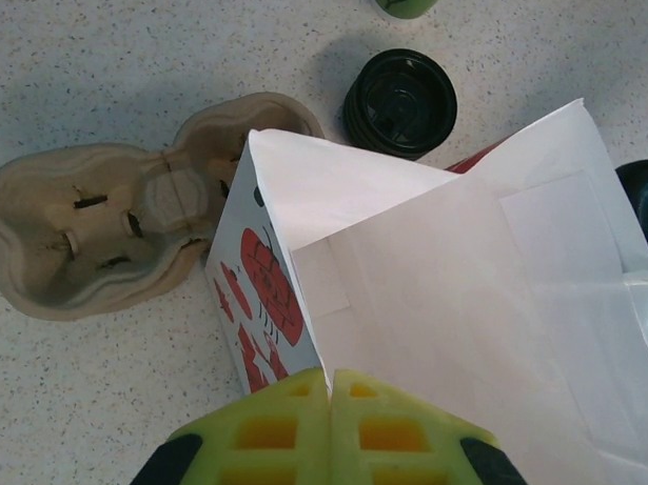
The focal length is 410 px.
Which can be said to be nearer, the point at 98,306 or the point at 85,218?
the point at 98,306

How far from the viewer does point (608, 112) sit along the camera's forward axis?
427 mm

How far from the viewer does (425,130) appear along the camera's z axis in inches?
13.73

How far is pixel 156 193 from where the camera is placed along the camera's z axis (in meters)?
0.260

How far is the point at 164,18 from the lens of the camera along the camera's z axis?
359mm

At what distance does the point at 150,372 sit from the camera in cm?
34.9

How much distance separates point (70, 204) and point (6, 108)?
0.478ft

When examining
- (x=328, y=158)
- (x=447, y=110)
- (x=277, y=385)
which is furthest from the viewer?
(x=447, y=110)

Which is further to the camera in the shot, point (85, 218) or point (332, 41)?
point (332, 41)

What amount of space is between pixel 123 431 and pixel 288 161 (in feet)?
1.124

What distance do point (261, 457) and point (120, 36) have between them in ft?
1.308

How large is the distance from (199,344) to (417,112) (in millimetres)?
276

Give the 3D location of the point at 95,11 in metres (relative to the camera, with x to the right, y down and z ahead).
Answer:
(-0.197, -0.200, 0.350)

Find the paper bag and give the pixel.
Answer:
(462, 306)

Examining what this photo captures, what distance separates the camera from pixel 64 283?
253 millimetres

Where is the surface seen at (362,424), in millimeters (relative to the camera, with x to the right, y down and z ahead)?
(7, 31, 69)

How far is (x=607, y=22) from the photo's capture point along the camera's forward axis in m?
0.430

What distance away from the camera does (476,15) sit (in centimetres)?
40.7
